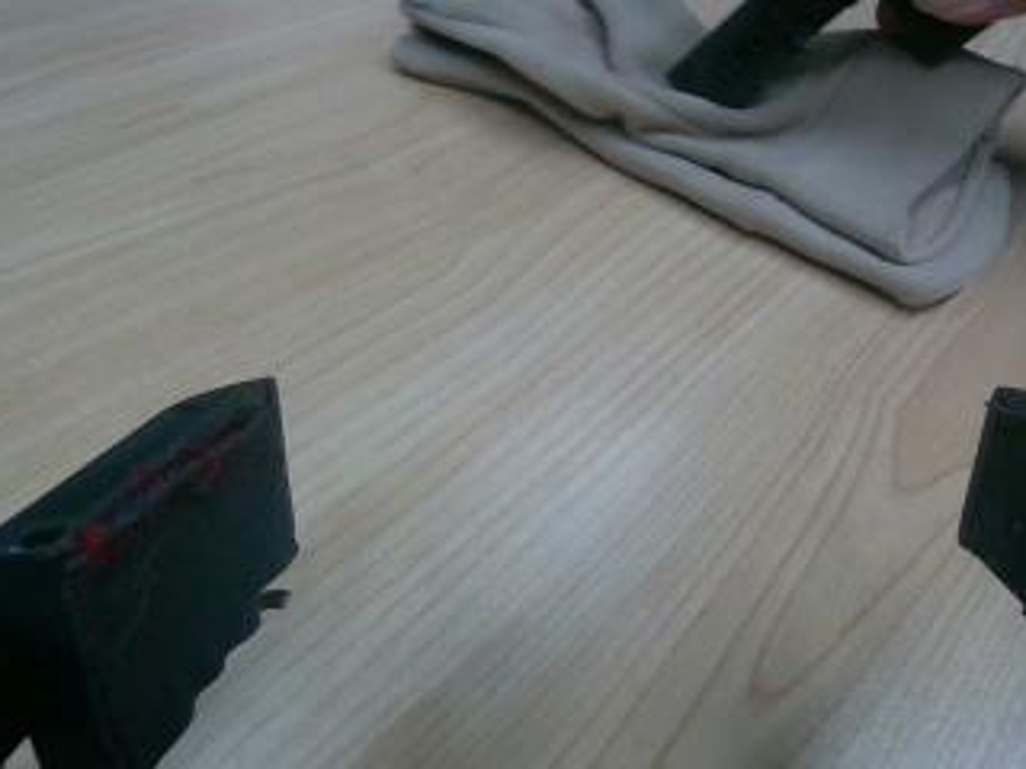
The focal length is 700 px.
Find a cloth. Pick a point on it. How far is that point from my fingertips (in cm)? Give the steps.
Where the fingertips would meet: at (624, 424), depth ≈ 11.2 cm
Cloth: at (848, 168), depth ≈ 21.0 cm
Forward = object depth - fingertip depth = 21.0 - 11.2 = 9.8 cm
Right of the fingertips ≈ 7.7 cm
Down from the fingertips ≈ -7.2 cm
Straight-line distance = √(forward² + right² + down²) = √(9.8² + 7.7² + (-7.2)²) = 14.4 cm
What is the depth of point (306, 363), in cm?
17.1
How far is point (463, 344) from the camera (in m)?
0.177
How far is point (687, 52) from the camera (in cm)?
22.9
